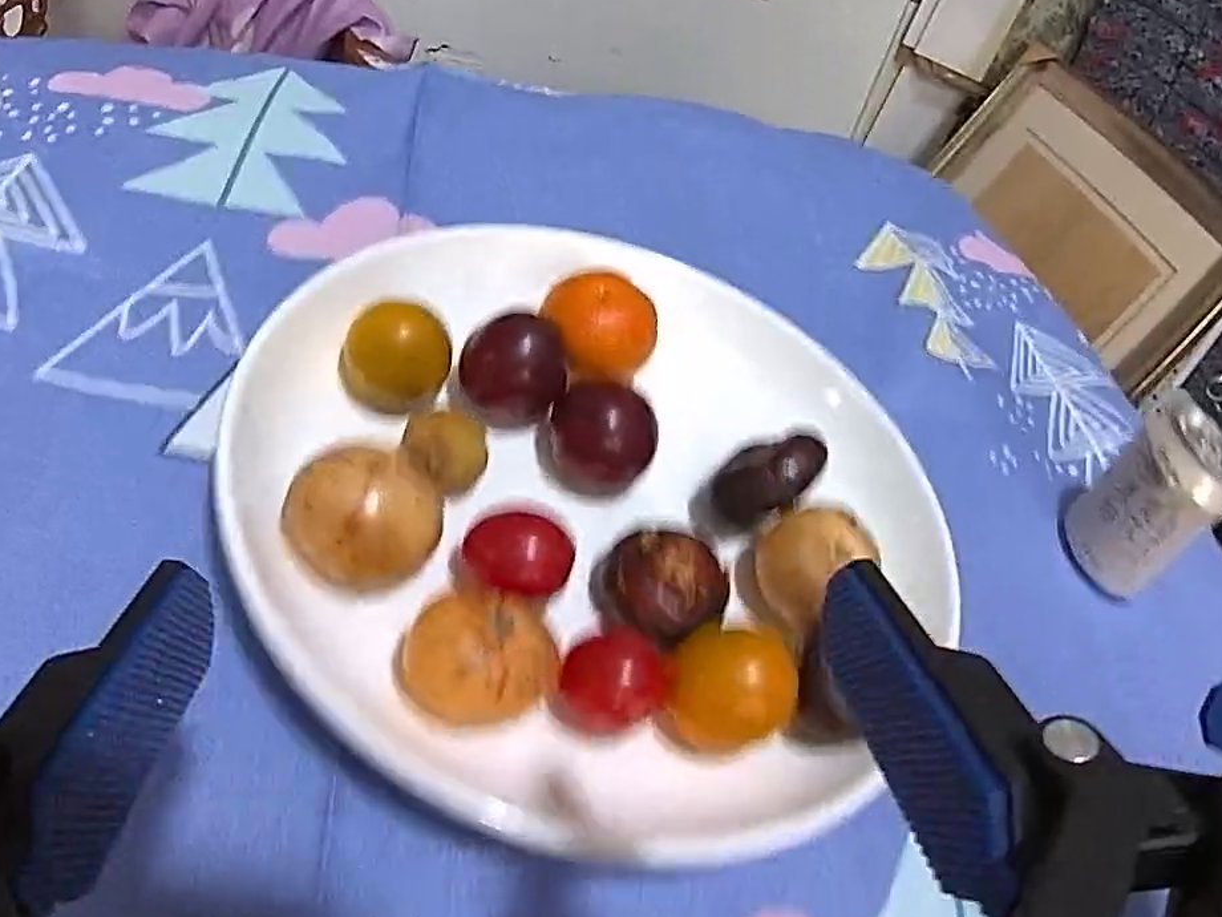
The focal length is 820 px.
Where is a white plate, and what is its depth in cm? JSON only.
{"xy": [729, 379], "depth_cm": 34.5}
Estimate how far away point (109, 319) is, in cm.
29.3
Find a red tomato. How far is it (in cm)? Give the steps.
Position in the image: (516, 553)
Edge pixels: (462, 541), (573, 563)
Apparent span = √((573 − 462)² + (563 − 541)²) = 113 px
True span ≈ 3.3 cm
Distance = focal length × true span / apparent span = 820 × 3.3 / 113 = 23.9 cm
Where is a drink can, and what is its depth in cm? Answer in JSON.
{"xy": [1173, 481], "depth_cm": 28.3}
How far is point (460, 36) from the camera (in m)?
1.298
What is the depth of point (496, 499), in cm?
27.6
